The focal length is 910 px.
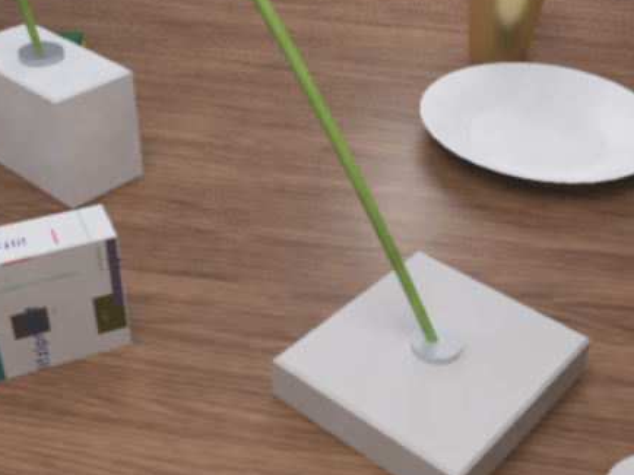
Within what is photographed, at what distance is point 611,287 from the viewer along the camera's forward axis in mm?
561

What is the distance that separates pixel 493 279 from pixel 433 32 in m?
0.374

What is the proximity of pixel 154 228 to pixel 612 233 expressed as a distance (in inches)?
12.02

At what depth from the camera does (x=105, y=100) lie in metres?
0.598

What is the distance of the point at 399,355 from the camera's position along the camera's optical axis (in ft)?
1.538

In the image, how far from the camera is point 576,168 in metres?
0.665

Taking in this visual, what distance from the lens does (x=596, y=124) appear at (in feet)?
2.359

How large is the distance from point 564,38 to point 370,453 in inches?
21.81

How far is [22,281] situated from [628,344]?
0.333 meters

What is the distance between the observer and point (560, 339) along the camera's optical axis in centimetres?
48.0

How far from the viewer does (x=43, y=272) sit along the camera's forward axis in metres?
0.462

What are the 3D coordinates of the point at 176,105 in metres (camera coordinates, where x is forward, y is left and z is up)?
(0.737, 0.113, 0.105)

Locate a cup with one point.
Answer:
(506, 0)

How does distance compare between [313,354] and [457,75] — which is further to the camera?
[457,75]

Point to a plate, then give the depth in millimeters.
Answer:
(544, 122), 722 millimeters

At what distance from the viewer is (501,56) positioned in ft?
2.630

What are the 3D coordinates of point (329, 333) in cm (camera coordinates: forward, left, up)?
(48.1, -0.7, -5.1)

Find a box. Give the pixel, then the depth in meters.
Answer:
(28,295), 0.466 meters
